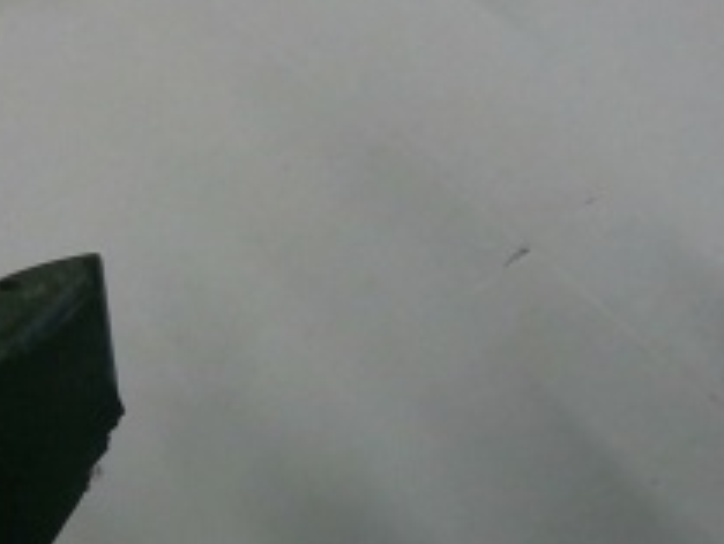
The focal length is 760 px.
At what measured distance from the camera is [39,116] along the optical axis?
15.8 cm

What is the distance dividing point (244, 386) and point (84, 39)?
88 mm

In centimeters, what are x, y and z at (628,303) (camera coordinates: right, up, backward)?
(4.9, -0.6, -13.5)

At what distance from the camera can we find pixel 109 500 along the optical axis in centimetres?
12.5

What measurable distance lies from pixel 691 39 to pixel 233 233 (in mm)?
107

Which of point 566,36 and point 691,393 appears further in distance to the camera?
point 566,36

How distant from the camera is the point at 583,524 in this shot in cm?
12.0

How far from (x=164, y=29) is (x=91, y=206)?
45 millimetres

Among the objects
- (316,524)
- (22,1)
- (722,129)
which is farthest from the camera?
(22,1)

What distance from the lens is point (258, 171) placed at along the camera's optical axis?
0.150m

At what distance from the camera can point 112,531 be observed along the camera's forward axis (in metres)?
0.123

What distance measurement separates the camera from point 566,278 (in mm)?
138

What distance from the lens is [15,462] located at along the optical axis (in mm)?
70

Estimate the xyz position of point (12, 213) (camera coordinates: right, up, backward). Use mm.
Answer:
(-67, 12, -148)

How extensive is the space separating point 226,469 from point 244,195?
52 mm

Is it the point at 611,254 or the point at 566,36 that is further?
the point at 566,36

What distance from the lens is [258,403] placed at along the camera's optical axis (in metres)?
0.131

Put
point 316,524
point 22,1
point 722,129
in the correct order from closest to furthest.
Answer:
1. point 316,524
2. point 722,129
3. point 22,1

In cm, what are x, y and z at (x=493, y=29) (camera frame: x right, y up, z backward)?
(2.9, 5.4, -16.3)

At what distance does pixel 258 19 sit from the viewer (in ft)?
0.547

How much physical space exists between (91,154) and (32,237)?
0.020m

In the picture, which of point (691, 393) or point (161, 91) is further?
point (161, 91)
